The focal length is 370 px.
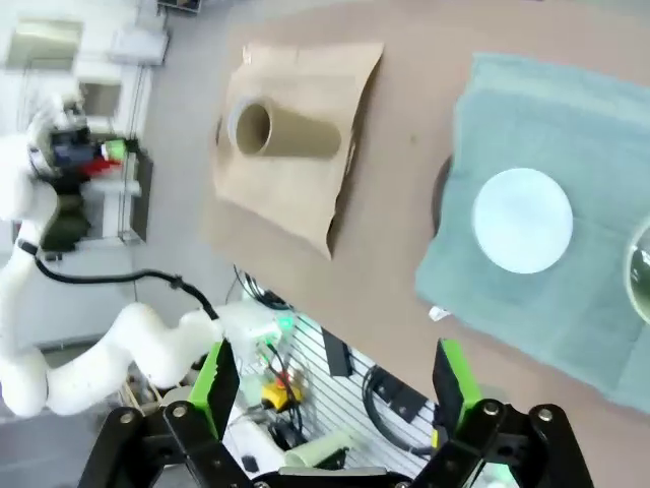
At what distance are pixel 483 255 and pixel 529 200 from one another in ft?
0.348

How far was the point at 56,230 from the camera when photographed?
3261 mm

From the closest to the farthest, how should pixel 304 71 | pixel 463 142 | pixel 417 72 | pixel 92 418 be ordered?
1. pixel 463 142
2. pixel 417 72
3. pixel 304 71
4. pixel 92 418

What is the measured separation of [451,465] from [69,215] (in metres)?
4.465

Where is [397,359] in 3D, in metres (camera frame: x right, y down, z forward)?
(0.107, 0.169, 0.557)

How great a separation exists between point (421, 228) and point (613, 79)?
0.334m

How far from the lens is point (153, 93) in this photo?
11.523ft

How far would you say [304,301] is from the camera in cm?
69.3

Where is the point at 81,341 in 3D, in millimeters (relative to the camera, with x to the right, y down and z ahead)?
(-3207, 1152, 3912)

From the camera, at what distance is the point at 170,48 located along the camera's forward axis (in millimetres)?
3203

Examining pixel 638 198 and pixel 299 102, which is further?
pixel 299 102

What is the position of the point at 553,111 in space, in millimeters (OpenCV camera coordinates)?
(258, -162, 350)

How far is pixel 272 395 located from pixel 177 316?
2.746 metres

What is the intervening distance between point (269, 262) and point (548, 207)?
552mm

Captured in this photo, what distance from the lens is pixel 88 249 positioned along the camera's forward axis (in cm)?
375.8

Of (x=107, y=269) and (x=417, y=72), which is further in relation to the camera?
(x=107, y=269)

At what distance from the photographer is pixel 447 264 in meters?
0.462

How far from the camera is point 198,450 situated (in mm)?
79

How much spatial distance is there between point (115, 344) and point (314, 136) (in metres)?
0.623

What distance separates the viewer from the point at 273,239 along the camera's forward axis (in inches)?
29.22

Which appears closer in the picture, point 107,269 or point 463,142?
point 463,142

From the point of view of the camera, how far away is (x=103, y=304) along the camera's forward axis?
4040 mm

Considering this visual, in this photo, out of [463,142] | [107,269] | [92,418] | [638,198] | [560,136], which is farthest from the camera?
[107,269]
